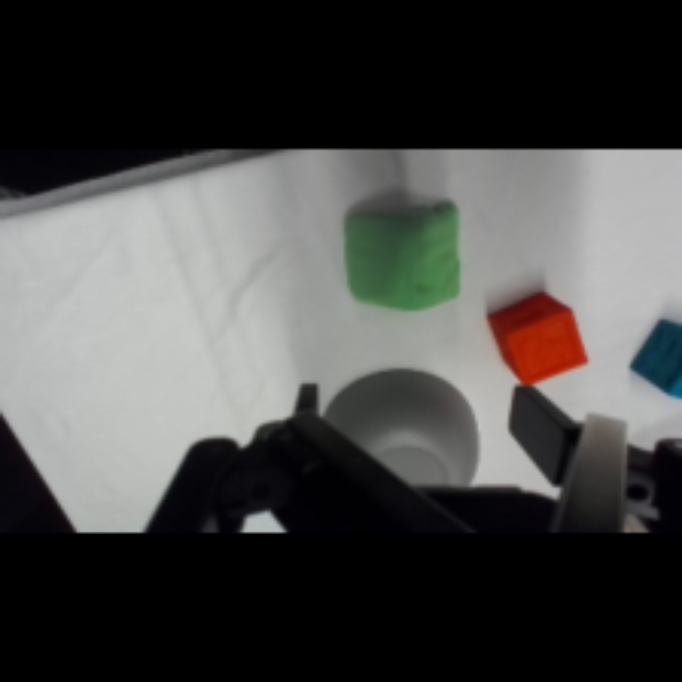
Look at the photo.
**Quick one: depth of the spot at (400, 430)?**
About 34.0 centimetres.

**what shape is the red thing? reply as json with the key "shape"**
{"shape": "cube"}

**Which has the larger depth value, the point at (86, 442) or the point at (351, 178)?**
The point at (86, 442).

**Report the depth value at the red block at (537, 339).**
About 31.1 centimetres.

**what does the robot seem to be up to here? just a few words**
probably picking up or sorting blocks

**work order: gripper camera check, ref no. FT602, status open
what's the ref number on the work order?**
the ref number is FT602.

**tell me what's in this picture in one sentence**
a dark gripper hovers over a white cloth-like surface with a grey bowl and green, red and teal blocks on it.

